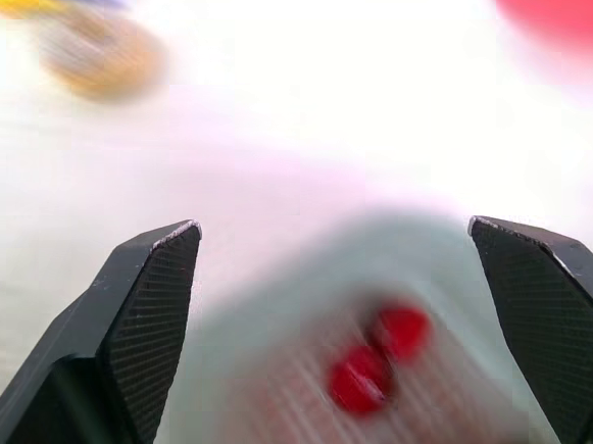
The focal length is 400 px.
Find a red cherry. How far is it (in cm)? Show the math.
Position in the image: (359, 388)
Edges: (338, 406), (385, 359)
Apparent span = sqrt((385 - 338)**2 + (406 - 359)**2) = 66 px
Actual span ~ 3.3 cm
Depth = focal length * actual span / apparent span = 400 * 3.3 / 66 = 20.0 cm
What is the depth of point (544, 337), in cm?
7.2
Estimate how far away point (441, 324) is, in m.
0.212
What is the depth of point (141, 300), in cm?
6.6
